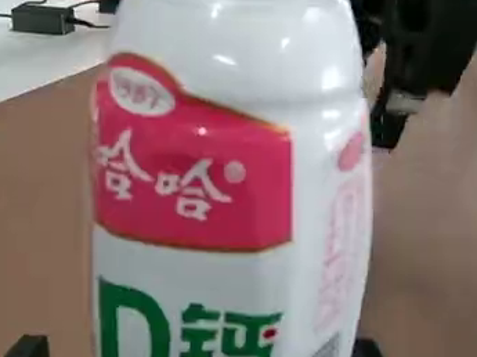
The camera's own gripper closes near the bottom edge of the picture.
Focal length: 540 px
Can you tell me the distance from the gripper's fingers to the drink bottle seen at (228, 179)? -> Distance is 8.9 cm.
